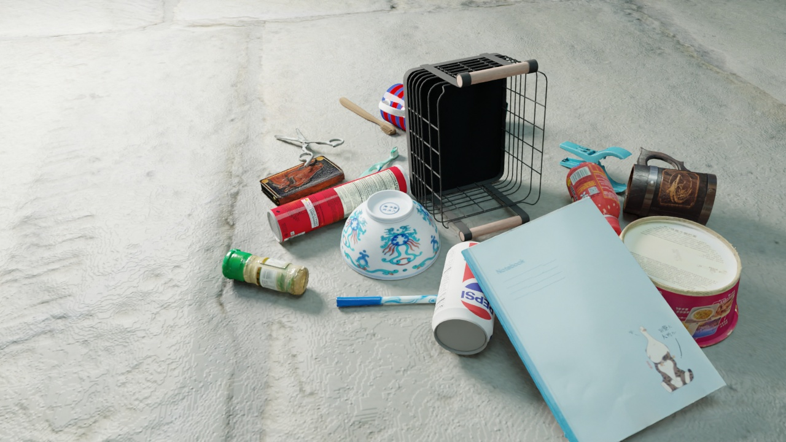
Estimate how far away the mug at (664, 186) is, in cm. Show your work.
Edges: (628, 179), (714, 201)
True span across the view ≈ 13.0 cm
Span in the image = √((714 − 628)² + (201 − 179)²) = 89 px
Focal length ≈ 560 px
Depth = focal length × true span / span in the image = 560 × 13.0 / 89 = 81.8 cm
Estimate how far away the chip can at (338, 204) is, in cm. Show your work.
Edges: (270, 228), (405, 176)
True span across the view ≈ 21.7 cm
Span in the image = √((405 − 270)² + (228 − 176)²) = 145 px
Depth = focal length × true span / span in the image = 560 × 21.7 / 145 = 83.8 cm
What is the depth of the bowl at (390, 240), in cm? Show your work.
Edges: (341, 235), (439, 235)
True span across the view ≈ 13.7 cm
Span in the image = 439 − 341 = 98 px
Depth = focal length × true span / span in the image = 560 × 13.7 / 98 = 78.3 cm
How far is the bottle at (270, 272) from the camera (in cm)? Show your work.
Edges: (223, 261), (308, 282)
True span across the view ≈ 11.5 cm
Span in the image = √((308 − 223)² + (282 − 261)²) = 88 px
Depth = focal length × true span / span in the image = 560 × 11.5 / 88 = 73.2 cm
